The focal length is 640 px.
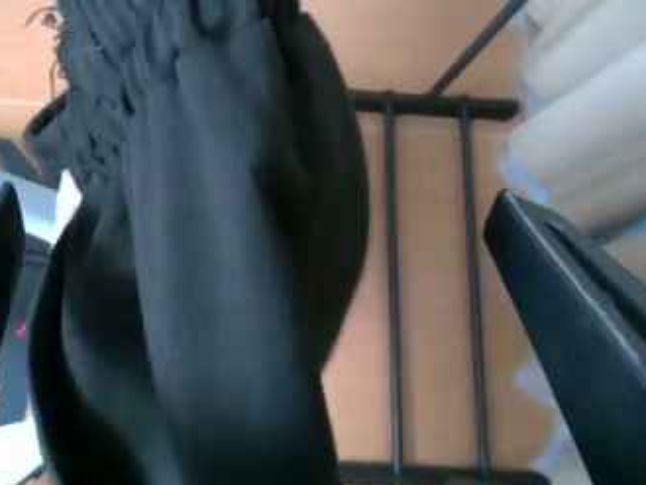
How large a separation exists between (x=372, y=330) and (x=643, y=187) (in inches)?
20.04

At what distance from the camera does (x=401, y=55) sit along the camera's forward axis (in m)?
1.43

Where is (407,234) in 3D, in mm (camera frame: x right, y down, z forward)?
(163, -16, 1336)

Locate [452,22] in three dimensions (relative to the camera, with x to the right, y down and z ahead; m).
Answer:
(0.280, -0.491, 1.481)

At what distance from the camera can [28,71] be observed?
1209mm

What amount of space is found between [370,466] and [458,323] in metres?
0.34

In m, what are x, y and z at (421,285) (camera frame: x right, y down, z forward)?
(0.187, 0.086, 1.316)

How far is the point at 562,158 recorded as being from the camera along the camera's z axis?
4.283 ft

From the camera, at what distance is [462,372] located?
4.242ft

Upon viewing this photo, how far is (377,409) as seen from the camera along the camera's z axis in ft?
4.03

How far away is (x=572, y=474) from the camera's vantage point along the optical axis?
4.000 feet

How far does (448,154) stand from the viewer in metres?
1.40

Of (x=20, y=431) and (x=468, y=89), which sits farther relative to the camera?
(x=468, y=89)

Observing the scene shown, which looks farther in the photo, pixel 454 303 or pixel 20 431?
pixel 454 303

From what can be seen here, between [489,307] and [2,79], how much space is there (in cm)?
108.8

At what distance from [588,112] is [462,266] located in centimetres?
36.1

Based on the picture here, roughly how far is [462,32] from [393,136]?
1.019ft

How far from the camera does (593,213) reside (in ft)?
3.79

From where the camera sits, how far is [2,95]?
1.19 m

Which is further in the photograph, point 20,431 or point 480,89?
point 480,89

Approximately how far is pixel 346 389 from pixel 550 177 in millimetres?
586
